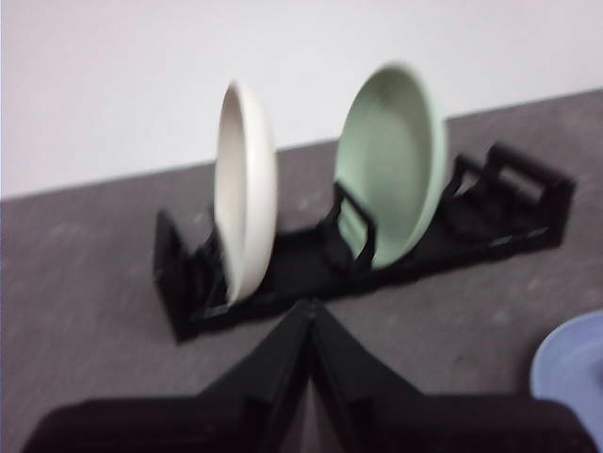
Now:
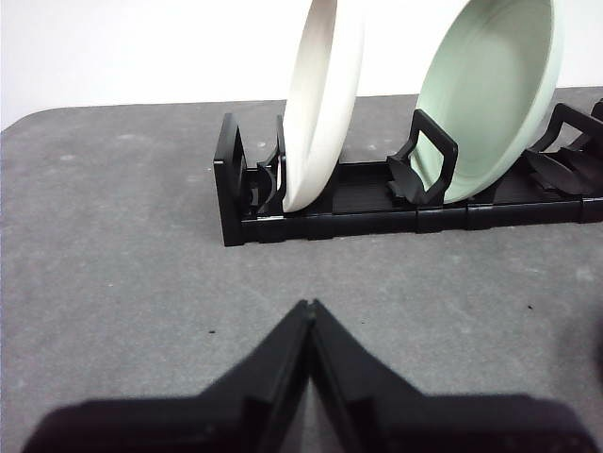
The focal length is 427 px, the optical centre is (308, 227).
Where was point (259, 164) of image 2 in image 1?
[198, 252]
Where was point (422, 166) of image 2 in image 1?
[350, 227]
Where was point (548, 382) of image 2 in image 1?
hidden
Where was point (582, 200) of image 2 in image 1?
[488, 246]
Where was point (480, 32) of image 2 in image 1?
[380, 107]
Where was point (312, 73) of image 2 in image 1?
[237, 160]
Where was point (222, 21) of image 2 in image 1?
[141, 98]
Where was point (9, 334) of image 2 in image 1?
out of view
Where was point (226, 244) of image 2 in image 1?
[179, 341]
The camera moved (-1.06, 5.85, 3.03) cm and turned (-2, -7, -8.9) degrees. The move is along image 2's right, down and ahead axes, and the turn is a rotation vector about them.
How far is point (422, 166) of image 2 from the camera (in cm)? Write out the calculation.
In image 1: (350, 227)
Lens distortion: small
Without the rotation = (350, 227) rotated by (2, 7, 8.9) degrees = (404, 223)
Parallax in y = 223 − 166 = 57 px
Pixels from centre = 223 − 227 = -4 px
Depth = (focal length × move down − pixels from centre × move ahead) / parallax = (427 × 5.85 − (-4) × 3.03) / 57 = (2497.95 − (-12.12)) / 57 = 2510.07 / 57 = 44.0 cm
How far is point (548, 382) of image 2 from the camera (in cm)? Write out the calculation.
In image 1: hidden, so can't triangulate
Estimated depth ≈ 24.8 cm
